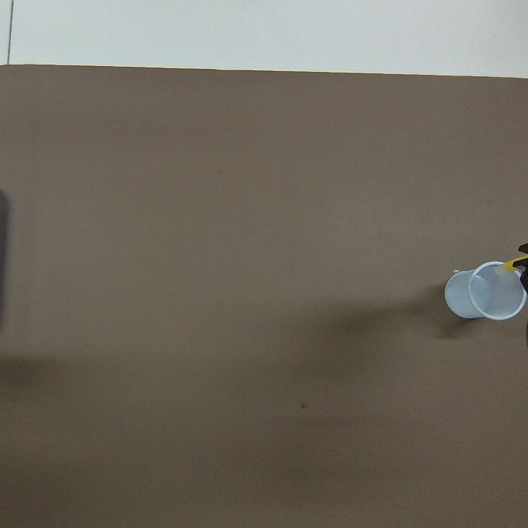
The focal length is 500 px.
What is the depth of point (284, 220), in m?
0.896
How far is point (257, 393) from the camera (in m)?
0.852
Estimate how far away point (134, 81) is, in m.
0.929
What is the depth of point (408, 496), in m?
0.827
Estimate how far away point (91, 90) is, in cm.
92.9
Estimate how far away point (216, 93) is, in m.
0.930
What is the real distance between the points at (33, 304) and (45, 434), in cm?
21.7
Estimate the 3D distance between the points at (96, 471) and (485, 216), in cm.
80.2
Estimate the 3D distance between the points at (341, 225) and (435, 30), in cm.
42.1
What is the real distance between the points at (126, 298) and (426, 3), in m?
0.796
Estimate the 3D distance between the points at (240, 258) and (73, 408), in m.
0.381
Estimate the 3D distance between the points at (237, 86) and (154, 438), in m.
0.644
